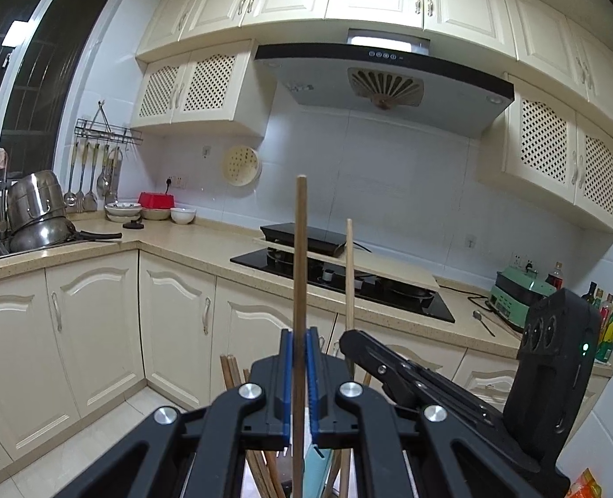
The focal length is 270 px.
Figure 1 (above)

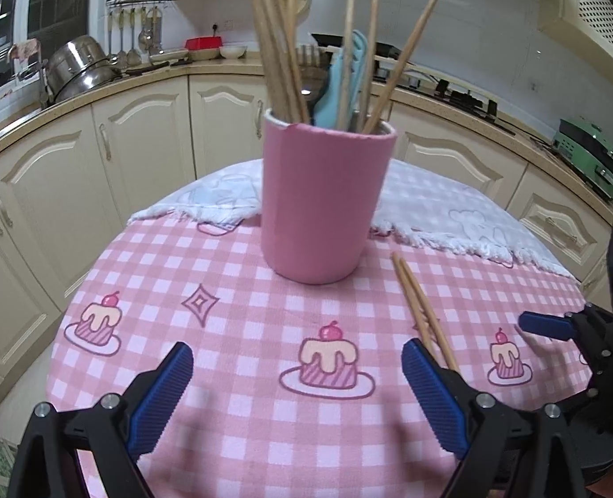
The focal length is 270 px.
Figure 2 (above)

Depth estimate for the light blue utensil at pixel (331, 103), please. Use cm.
17.7 centimetres
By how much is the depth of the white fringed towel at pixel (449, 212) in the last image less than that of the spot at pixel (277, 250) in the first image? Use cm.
74.7 centimetres
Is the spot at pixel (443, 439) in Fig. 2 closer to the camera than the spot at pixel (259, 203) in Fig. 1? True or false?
True
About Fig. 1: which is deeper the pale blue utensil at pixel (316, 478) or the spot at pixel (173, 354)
The spot at pixel (173, 354)
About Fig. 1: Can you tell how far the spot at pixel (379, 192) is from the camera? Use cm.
123.5 centimetres
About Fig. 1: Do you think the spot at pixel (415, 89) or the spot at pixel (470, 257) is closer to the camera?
The spot at pixel (415, 89)
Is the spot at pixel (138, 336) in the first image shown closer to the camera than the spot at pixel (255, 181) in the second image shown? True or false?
False
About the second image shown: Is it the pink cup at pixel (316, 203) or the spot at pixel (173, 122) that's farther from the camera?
The spot at pixel (173, 122)
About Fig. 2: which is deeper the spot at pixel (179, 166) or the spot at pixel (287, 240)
The spot at pixel (179, 166)
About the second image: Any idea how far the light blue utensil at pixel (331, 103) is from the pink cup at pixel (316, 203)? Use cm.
8.4 centimetres
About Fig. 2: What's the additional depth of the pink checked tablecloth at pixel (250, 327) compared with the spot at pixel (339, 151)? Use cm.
3.3 centimetres
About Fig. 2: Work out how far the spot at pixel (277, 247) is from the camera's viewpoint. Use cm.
18.5 centimetres
